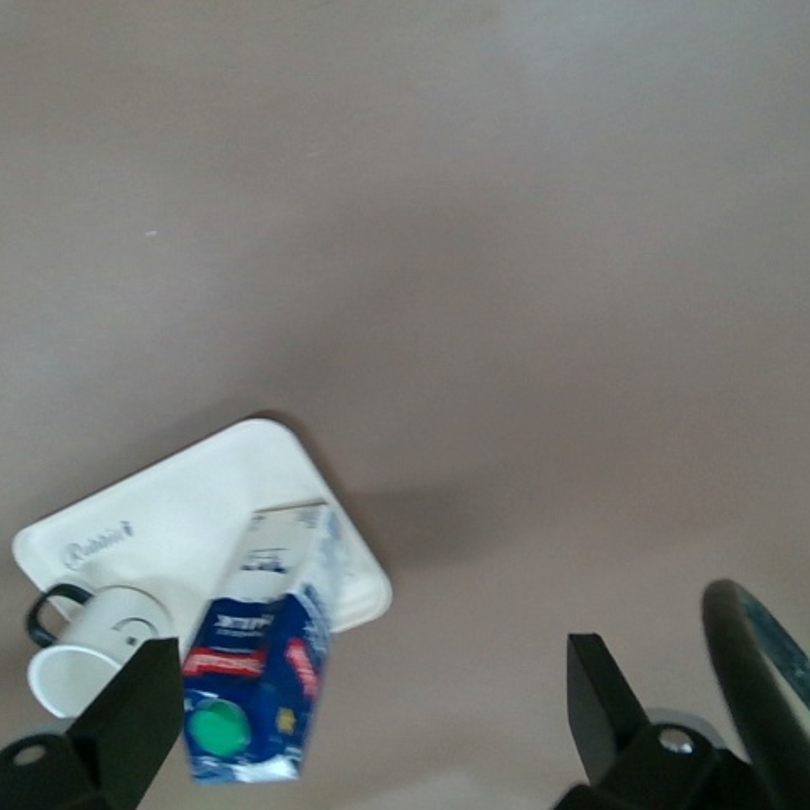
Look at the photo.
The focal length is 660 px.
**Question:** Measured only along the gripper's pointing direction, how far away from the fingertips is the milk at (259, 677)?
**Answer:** 22.2 centimetres

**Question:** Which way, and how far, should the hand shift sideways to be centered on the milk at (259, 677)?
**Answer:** left 8.4 centimetres

